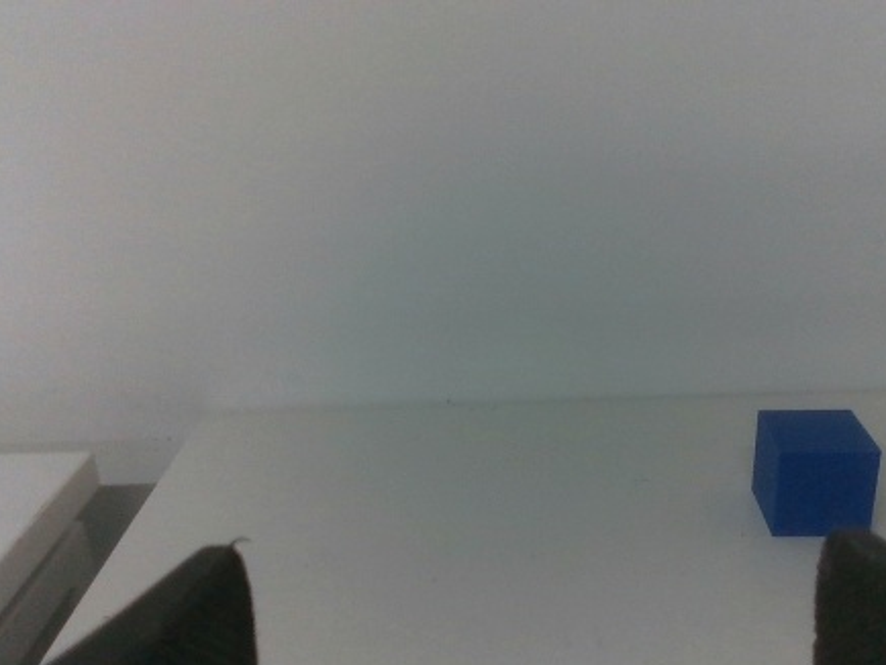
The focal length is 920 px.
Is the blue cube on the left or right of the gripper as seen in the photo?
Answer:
Right for the blue cube.
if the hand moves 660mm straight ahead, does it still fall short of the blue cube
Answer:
Nope.
